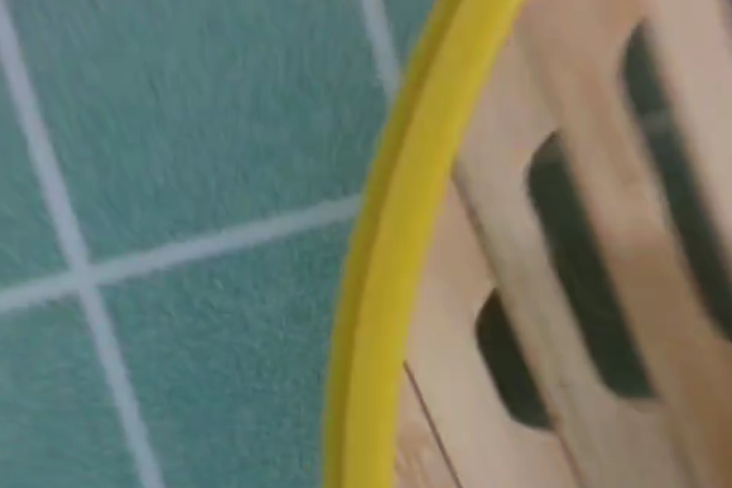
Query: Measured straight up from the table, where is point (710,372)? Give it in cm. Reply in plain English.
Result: It's 2.8 cm up.
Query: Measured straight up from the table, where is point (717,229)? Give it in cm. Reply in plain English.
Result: It's 2.7 cm up.
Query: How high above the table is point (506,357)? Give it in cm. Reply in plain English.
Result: It's 2.9 cm up.
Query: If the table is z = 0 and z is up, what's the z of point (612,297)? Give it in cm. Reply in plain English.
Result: It's 2.8 cm up.
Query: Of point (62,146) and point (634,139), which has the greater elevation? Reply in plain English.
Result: It's point (634,139).
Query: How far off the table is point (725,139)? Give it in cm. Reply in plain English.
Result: It's 2.6 cm up.
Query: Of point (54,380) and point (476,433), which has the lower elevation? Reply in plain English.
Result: It's point (54,380).
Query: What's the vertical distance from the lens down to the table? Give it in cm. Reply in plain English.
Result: It's 19.5 cm up.
